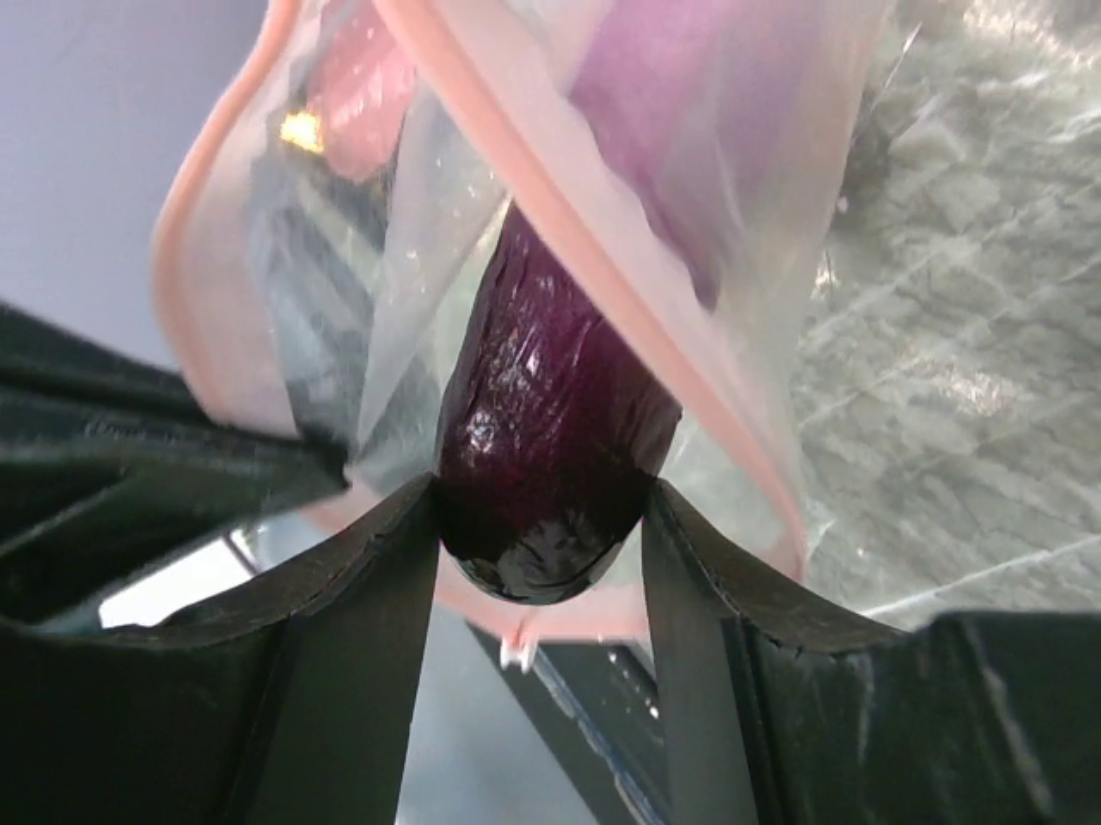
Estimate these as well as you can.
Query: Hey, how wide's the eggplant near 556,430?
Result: about 44mm
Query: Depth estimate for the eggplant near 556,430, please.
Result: about 119mm
